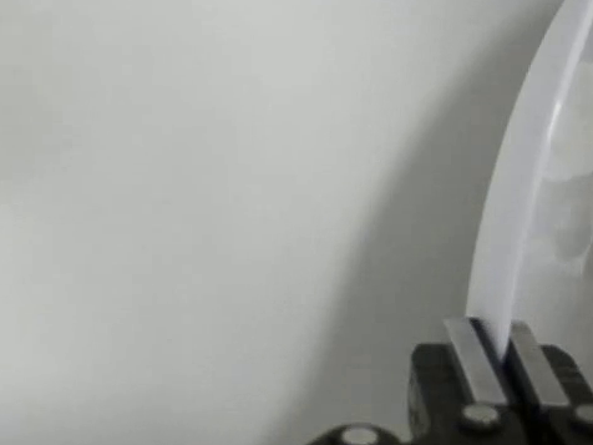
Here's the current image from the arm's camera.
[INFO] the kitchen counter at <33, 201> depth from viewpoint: 163 mm
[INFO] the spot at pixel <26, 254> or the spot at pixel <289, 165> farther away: the spot at pixel <289, 165>
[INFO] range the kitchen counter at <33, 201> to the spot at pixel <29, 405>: 46 mm
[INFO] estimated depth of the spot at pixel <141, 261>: 186 mm
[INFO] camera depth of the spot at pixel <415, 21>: 218 mm
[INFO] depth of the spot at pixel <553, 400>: 132 mm
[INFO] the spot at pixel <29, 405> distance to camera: 179 mm
